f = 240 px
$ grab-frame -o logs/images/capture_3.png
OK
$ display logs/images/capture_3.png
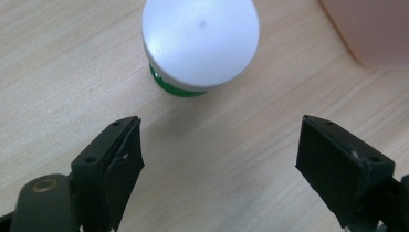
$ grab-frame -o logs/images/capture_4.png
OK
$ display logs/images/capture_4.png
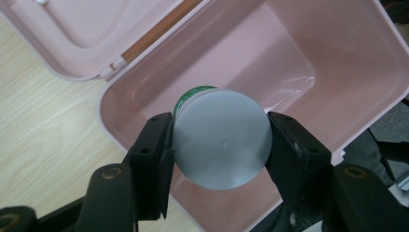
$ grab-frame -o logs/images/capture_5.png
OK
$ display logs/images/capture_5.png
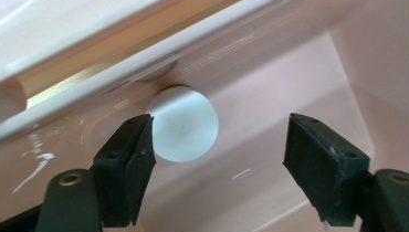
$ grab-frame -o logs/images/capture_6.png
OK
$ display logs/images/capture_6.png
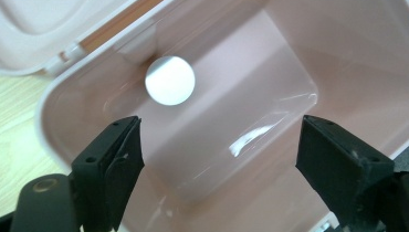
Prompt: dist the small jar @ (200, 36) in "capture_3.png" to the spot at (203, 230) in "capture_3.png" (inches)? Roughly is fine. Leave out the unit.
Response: 4

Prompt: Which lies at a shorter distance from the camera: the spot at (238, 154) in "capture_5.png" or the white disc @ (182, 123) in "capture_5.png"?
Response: white disc @ (182, 123) in "capture_5.png"

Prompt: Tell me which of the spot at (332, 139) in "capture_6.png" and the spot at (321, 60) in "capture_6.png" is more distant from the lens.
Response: spot at (321, 60) in "capture_6.png"

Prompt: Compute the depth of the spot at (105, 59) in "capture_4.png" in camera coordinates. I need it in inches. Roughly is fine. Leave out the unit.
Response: 7

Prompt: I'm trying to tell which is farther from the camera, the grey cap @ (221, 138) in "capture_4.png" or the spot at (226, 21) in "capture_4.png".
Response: spot at (226, 21) in "capture_4.png"

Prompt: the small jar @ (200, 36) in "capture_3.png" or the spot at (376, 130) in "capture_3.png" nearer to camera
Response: small jar @ (200, 36) in "capture_3.png"

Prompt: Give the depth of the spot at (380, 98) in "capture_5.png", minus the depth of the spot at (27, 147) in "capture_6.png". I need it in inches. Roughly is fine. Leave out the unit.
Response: -2

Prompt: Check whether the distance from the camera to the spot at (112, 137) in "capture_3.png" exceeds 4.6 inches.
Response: No.

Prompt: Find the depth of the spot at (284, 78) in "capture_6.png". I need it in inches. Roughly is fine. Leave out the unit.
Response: 11

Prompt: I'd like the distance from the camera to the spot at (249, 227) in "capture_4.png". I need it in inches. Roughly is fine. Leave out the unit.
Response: 8

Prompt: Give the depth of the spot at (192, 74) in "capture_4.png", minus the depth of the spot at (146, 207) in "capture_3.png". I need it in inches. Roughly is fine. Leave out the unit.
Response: 6

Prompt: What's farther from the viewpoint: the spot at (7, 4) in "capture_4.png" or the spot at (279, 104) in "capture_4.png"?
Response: spot at (279, 104) in "capture_4.png"

